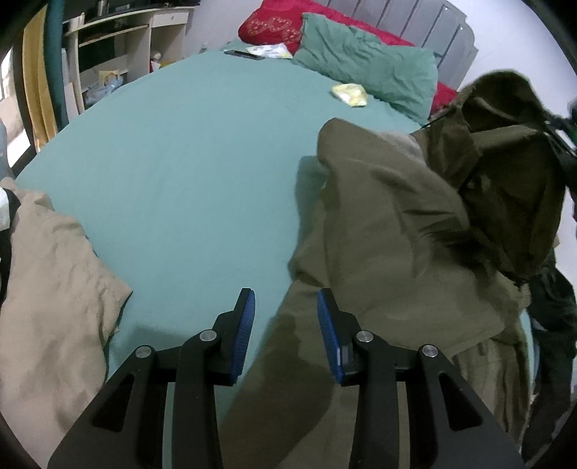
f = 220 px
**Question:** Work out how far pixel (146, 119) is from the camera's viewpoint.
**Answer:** 27.6 cm

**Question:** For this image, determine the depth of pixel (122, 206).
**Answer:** 18.7 cm

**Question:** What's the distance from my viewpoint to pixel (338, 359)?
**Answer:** 6.7 cm

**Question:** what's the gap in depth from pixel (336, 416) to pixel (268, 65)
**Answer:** 48.7 cm

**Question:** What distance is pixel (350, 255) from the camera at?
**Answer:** 17.0 cm

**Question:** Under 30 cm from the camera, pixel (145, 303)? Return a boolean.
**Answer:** true

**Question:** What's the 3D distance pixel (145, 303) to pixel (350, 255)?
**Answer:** 17.0 cm

